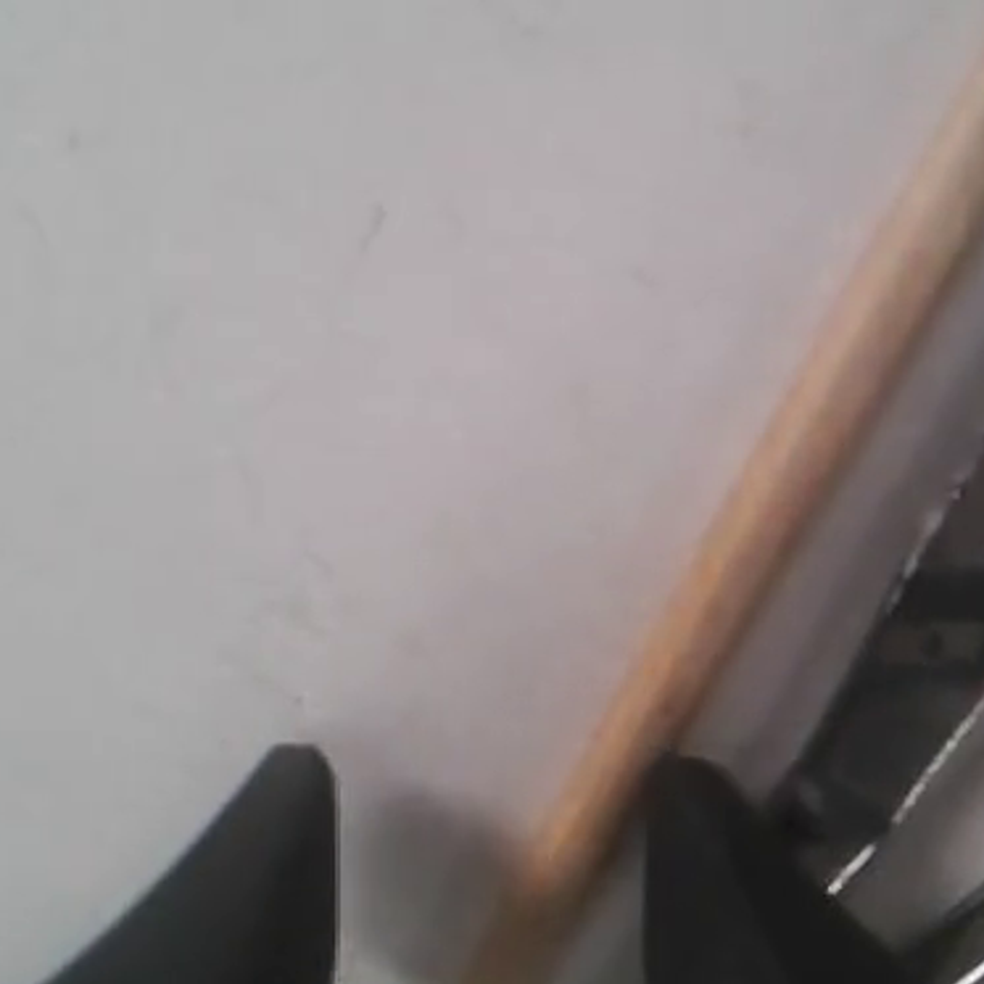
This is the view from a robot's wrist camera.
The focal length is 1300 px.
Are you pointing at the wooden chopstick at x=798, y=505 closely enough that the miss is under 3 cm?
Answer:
no
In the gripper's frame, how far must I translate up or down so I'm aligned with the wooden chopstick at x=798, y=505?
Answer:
up 0.03 m
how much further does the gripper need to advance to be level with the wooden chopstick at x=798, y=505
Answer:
approx. 0.02 m
